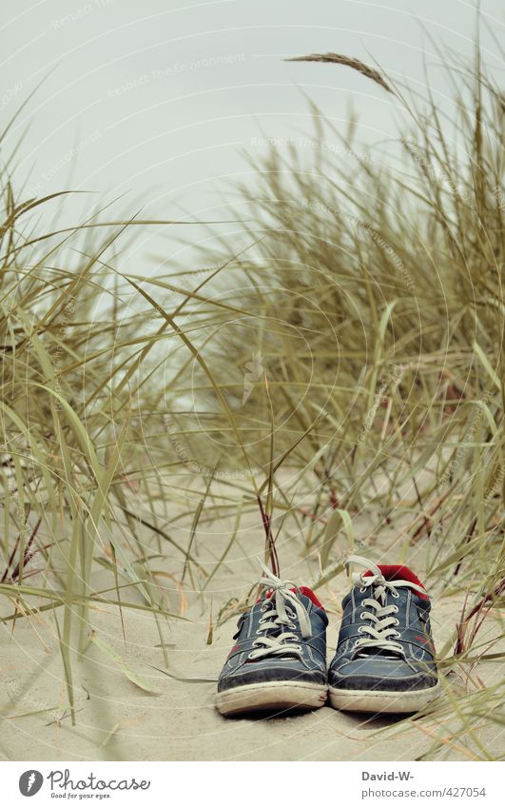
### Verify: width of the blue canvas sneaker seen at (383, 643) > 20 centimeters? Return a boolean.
false

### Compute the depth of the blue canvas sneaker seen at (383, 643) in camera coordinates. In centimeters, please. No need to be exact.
It's roughly 129 centimeters from the lens.

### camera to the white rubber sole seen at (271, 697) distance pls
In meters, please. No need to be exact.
Maybe 1.23 meters.

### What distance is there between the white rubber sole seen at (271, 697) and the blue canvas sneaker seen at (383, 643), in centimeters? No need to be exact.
Roughly 13 centimeters.

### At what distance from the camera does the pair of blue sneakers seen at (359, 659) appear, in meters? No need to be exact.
Approximately 1.28 meters.

